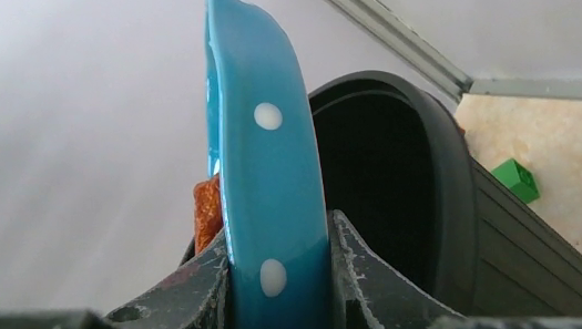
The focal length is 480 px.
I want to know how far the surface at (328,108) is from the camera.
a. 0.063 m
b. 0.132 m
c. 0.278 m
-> c. 0.278 m
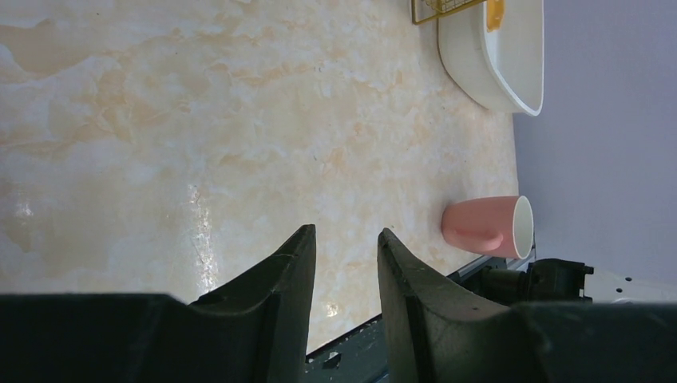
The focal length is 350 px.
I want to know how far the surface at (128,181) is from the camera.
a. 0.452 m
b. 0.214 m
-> b. 0.214 m
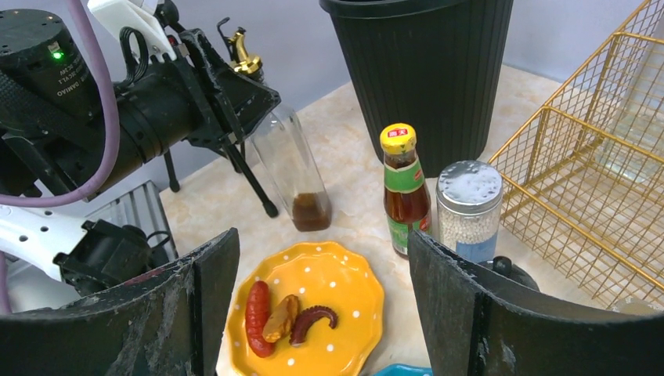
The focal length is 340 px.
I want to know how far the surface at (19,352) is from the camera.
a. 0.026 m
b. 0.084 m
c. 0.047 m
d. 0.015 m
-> c. 0.047 m
